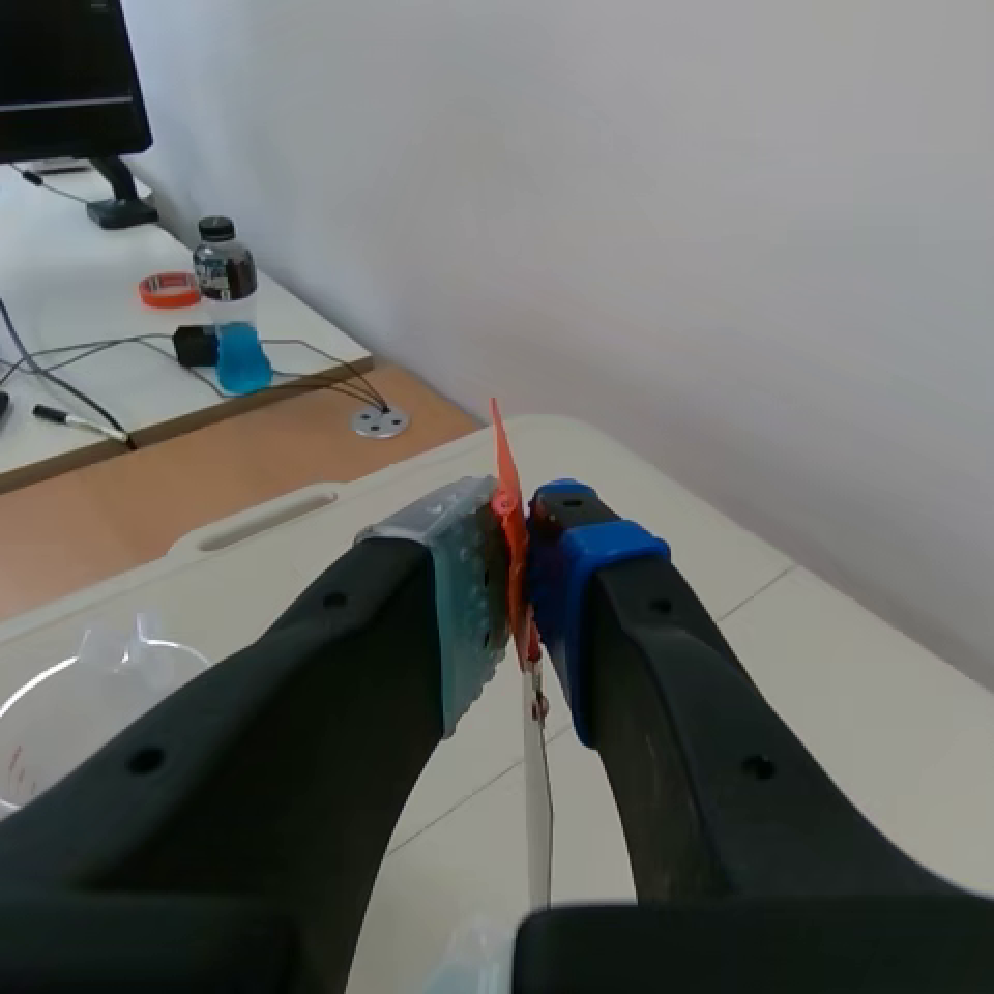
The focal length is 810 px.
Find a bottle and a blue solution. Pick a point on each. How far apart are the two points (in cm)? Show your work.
Bottle: pixel (222, 259), depth ≈ 95.7 cm
Blue solution: pixel (241, 367), depth ≈ 105.7 cm
Offset across the image ≈ 11.5 cm
Depth offset = 105.7 - 95.7 = 10.0 cm
Distance = sqrt(offset across the image^2 + depth offset^2) = sqrt(11.5^2 + 10.0^2) = 15.2 cm
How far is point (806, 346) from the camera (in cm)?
67.8
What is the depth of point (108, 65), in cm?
118.9
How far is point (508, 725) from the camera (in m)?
0.466
